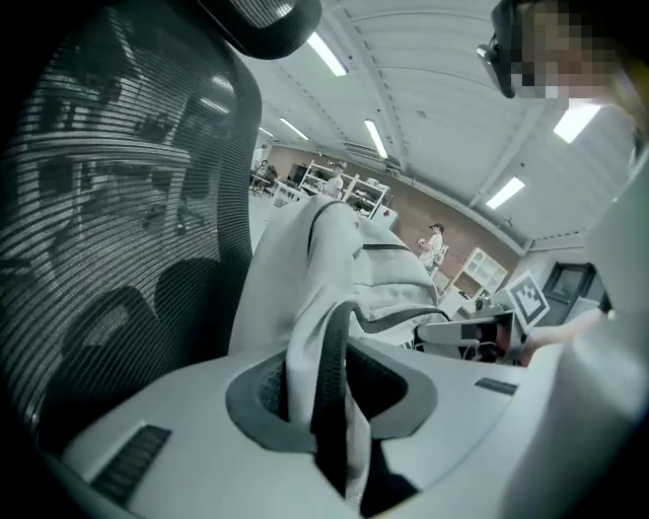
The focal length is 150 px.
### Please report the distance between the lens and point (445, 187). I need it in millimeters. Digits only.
3113

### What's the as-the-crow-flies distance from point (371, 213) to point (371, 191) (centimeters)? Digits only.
71.6

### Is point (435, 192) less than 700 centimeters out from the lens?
yes

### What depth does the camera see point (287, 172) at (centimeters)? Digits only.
504.4

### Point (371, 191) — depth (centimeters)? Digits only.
395.5

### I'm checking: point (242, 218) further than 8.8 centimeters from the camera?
yes

